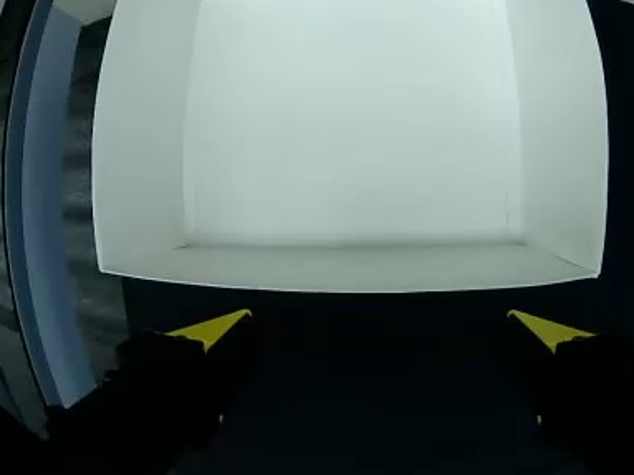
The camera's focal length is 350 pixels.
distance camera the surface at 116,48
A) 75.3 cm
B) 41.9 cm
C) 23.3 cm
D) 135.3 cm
C
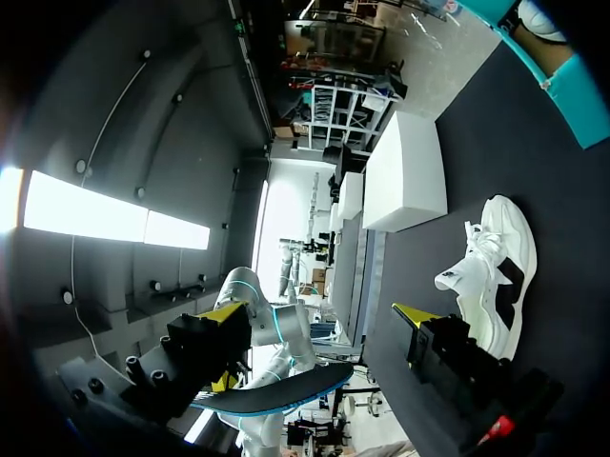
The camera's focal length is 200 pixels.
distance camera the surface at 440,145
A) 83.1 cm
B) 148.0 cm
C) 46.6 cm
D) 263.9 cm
C
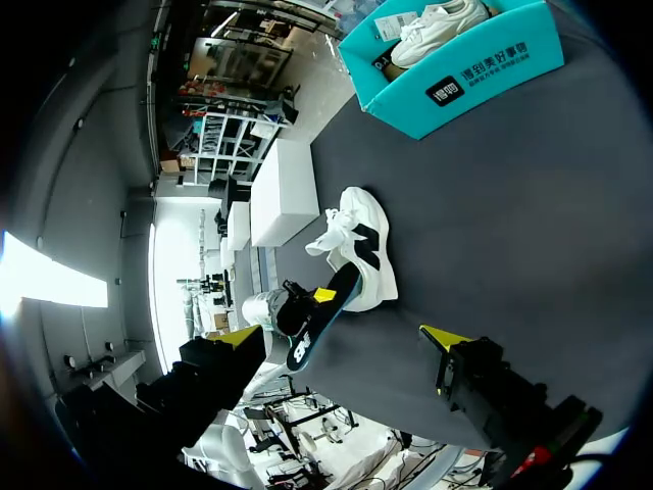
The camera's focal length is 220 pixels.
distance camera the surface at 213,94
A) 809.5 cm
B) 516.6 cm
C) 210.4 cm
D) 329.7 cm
C
